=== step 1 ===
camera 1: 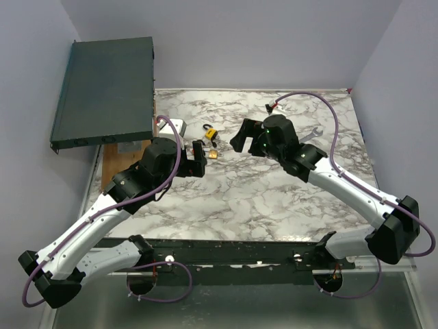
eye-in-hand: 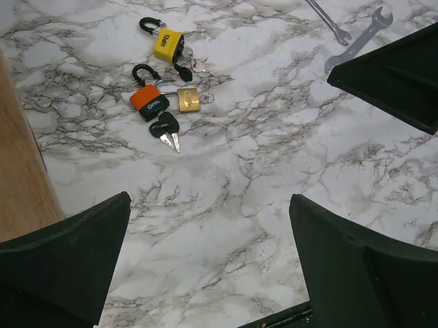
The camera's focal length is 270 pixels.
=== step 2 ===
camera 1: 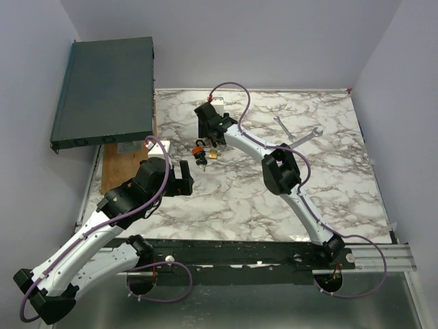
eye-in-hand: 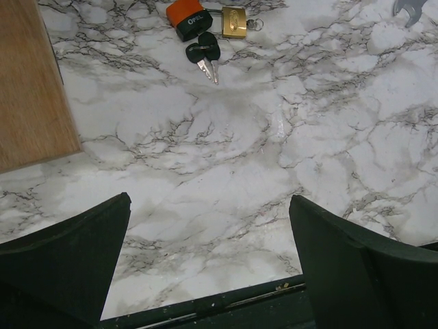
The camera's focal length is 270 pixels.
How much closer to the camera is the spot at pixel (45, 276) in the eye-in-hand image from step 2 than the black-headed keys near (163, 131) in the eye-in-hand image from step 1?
12.7 inches.

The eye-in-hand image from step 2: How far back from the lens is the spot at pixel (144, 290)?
12.5 inches.

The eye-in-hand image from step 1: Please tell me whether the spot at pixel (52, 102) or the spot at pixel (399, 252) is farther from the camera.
The spot at pixel (52, 102).

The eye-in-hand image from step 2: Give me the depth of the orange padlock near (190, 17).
12.7 inches.

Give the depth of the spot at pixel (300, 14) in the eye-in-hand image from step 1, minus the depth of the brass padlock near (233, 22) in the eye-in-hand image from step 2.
6.7 inches.

